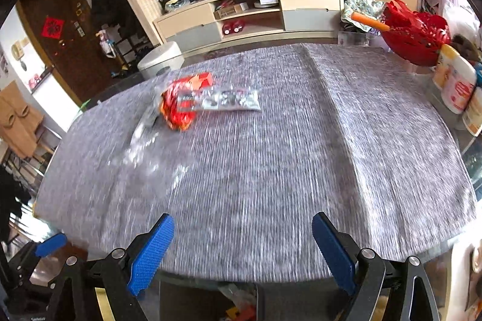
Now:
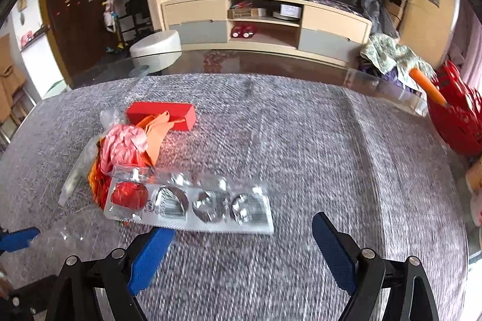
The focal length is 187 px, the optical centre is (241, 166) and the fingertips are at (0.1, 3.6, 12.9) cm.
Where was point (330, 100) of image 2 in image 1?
[293, 52]
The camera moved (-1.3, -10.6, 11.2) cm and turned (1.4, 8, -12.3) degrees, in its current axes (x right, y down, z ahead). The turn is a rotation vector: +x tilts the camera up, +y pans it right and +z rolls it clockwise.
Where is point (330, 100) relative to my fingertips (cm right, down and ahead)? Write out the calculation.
In image 1: (293, 52)
Lens distortion: too large to triangulate
Depth by eye ≈ 21.3 cm
Right of the camera ≈ 11.5 cm
Down from the camera ≈ -8.6 cm
Offset = (right, down, depth) − fingertips = (11.5, -8.6, 21.3) − (0.1, 3.6, 12.9) = (11.4, -12.2, 8.4) cm
Between the fingers? no
